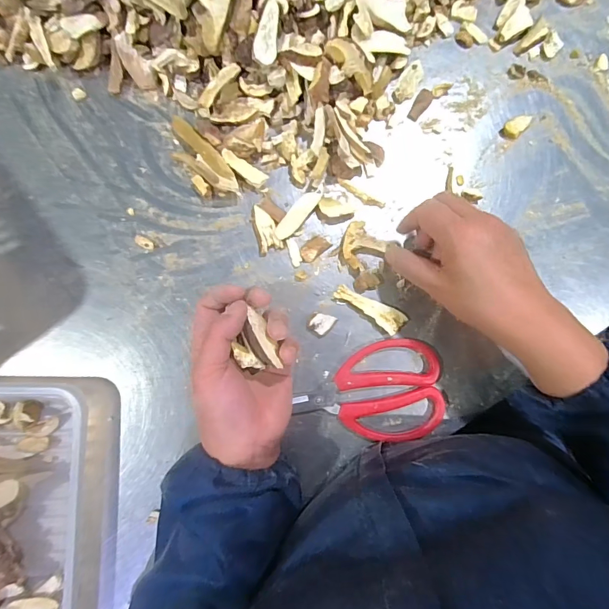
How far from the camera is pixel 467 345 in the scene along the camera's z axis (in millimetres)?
381

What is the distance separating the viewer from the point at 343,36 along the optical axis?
0.380 meters

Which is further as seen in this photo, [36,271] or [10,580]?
[36,271]

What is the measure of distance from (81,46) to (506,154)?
0.417 meters

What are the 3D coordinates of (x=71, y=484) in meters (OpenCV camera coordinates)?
(-0.190, 0.149, 0.328)

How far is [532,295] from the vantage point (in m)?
0.288

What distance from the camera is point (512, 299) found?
288 mm

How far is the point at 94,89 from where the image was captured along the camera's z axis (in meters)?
0.403

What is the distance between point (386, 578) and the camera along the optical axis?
19.1cm

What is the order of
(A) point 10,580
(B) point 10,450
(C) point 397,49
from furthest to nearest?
(C) point 397,49 > (B) point 10,450 > (A) point 10,580

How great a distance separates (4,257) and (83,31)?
0.215 m

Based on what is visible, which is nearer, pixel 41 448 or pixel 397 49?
pixel 41 448

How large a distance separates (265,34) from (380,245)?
0.210m

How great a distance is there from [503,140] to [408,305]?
0.645 ft

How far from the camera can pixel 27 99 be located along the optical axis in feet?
1.312

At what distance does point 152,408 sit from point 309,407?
0.142 m

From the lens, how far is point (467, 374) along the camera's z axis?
0.377 metres

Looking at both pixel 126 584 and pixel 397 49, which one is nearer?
pixel 126 584

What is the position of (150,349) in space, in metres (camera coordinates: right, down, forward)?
(-0.140, 0.043, 0.368)

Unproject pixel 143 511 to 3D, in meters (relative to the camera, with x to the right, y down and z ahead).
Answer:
(-0.143, 0.188, 0.354)

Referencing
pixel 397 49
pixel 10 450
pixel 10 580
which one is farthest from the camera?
pixel 397 49

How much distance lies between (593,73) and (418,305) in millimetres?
307

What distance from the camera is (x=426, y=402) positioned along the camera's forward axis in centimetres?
36.9
